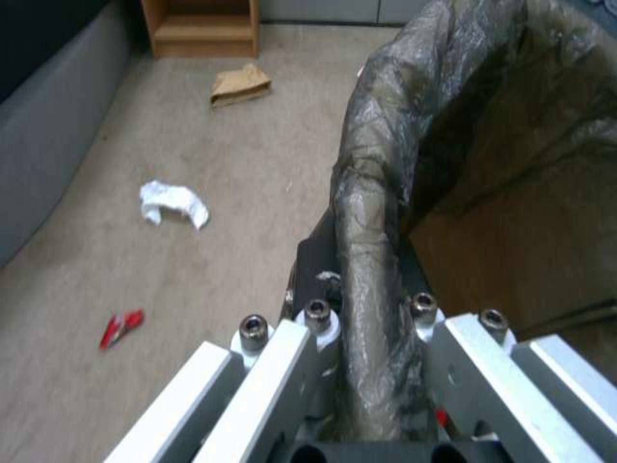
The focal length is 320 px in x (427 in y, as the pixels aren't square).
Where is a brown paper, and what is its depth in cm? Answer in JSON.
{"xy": [245, 84], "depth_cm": 100.1}
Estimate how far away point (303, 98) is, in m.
1.05
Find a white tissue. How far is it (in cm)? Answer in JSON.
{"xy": [157, 195], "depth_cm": 69.5}
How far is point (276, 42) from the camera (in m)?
1.29
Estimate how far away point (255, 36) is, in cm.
115.9
